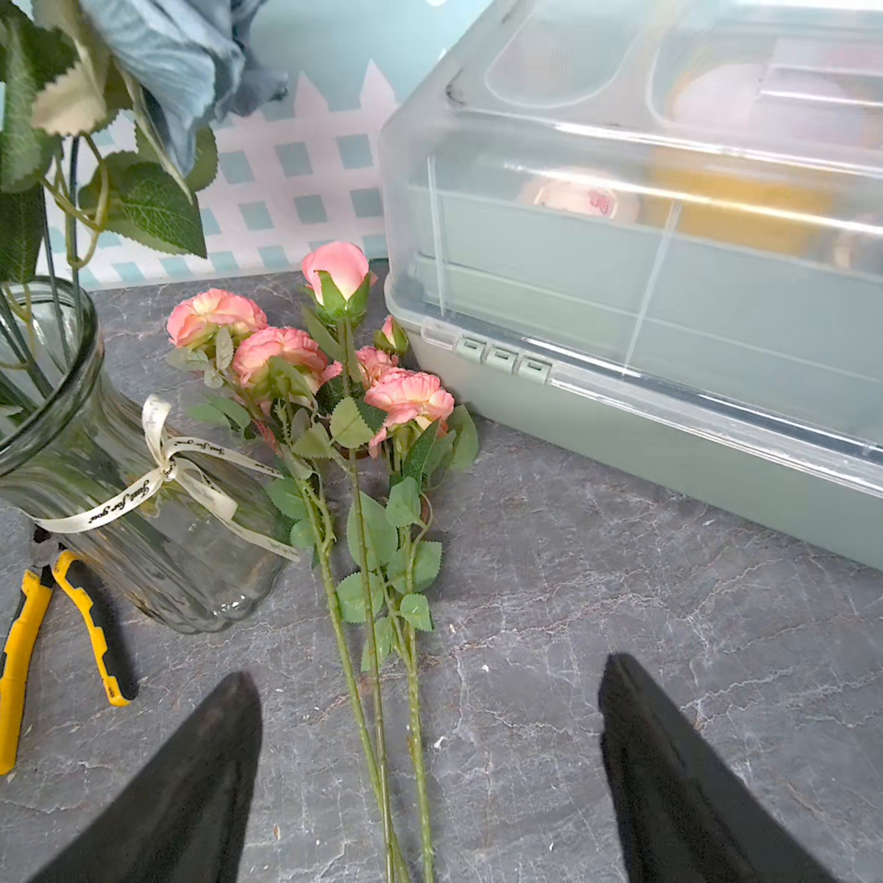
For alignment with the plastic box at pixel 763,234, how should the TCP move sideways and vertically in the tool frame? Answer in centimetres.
Right by 13.4 cm, up by 6.4 cm.
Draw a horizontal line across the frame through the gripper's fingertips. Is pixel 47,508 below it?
No.
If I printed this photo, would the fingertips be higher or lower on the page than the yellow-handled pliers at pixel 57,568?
Lower.
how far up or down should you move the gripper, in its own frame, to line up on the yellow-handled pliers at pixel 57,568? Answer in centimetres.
Down by 16.4 cm.
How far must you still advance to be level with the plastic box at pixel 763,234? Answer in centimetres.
~14.5 cm.
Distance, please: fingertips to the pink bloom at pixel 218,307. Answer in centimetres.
~37.4 cm.
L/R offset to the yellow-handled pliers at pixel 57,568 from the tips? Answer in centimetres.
Left by 27.3 cm.
